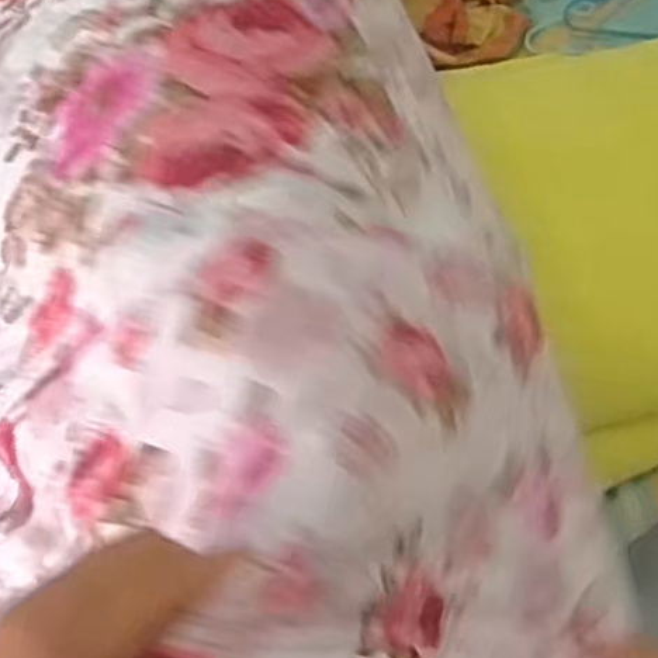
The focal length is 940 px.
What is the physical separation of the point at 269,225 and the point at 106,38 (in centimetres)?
30.7

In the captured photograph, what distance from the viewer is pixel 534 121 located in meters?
0.836

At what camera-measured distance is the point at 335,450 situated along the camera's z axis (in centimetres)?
39.6

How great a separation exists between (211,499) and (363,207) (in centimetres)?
20.3

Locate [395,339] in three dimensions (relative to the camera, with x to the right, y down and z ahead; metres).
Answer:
(0.033, 0.003, 0.465)

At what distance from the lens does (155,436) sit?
45.3cm

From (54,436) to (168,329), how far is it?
9.4 cm

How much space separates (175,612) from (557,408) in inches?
10.89

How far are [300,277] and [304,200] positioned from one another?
6.9 centimetres

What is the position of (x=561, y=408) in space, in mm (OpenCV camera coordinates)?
(134, 43, 545)

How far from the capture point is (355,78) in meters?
0.623

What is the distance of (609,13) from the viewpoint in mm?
972

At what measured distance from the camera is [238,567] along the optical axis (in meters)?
0.356

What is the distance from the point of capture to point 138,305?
0.497 meters

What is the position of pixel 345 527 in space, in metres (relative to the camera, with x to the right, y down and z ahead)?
(0.007, 0.075, 0.378)

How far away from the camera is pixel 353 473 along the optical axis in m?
0.393

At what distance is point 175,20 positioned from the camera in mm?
687
